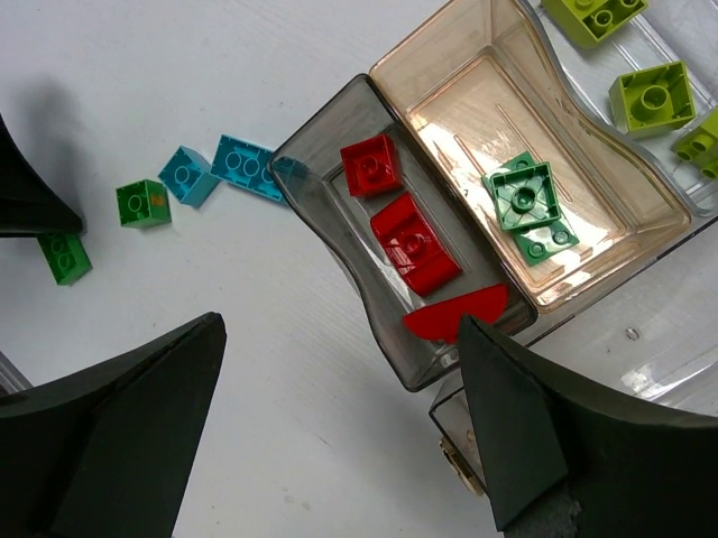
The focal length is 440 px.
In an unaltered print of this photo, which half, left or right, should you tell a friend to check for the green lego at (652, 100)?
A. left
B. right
B. right
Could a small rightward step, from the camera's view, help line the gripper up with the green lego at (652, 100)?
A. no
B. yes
B. yes
